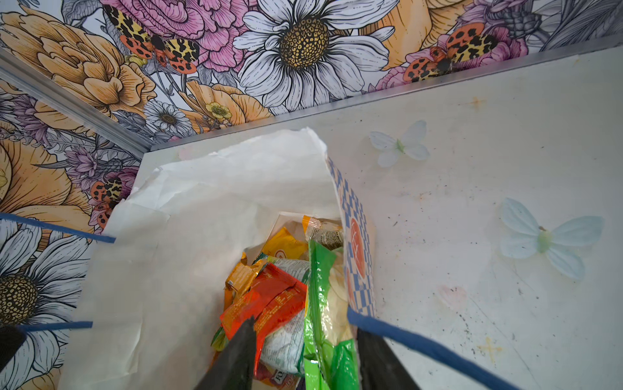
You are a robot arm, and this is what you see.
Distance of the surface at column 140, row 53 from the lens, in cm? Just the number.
45.5

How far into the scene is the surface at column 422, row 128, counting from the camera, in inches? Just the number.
16.2

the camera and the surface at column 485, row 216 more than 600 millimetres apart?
No

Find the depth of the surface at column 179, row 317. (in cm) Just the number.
25.8

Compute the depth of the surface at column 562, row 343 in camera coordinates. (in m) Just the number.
0.261

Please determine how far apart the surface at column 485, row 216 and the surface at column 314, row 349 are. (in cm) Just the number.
32.4

